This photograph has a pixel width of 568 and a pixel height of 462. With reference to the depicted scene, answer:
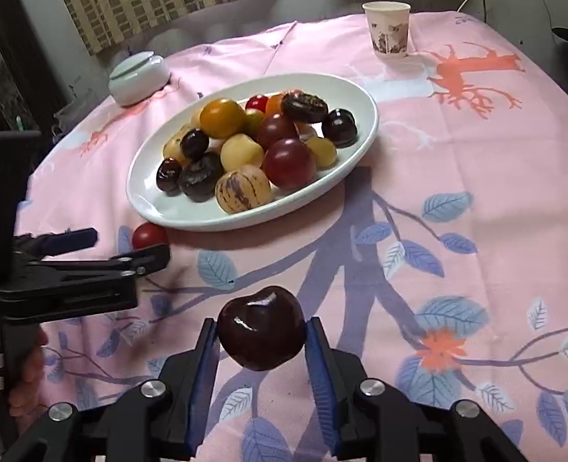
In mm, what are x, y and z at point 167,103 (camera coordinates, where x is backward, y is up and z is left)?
(-515, 229, 202)

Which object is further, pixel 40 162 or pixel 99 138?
pixel 40 162

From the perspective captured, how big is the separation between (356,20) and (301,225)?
581mm

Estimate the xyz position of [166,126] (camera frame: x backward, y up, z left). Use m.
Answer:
(-0.361, 0.130, 0.141)

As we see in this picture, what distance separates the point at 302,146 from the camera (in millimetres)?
238

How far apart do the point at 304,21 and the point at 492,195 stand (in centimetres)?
111.0

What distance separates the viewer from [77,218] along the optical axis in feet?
1.119

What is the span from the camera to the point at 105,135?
51.2 centimetres

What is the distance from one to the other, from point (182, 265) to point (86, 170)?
0.317 m

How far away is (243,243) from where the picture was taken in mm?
244

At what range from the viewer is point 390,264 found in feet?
0.643

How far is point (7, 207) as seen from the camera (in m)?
0.118

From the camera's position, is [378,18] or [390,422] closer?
[390,422]

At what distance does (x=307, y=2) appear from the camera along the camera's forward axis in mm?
959

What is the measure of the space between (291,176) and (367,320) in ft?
0.390

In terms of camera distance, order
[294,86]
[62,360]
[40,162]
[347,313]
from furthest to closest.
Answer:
[40,162] > [294,86] > [62,360] > [347,313]

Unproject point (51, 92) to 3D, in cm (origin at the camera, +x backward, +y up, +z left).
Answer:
(-131.3, 79.1, 125.7)

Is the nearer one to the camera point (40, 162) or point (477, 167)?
point (477, 167)

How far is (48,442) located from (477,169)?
292 millimetres

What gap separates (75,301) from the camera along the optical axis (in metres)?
0.136

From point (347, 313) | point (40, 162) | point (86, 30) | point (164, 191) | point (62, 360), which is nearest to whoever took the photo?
point (347, 313)

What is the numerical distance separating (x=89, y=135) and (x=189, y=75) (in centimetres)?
23.6

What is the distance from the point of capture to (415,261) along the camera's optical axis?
0.191m
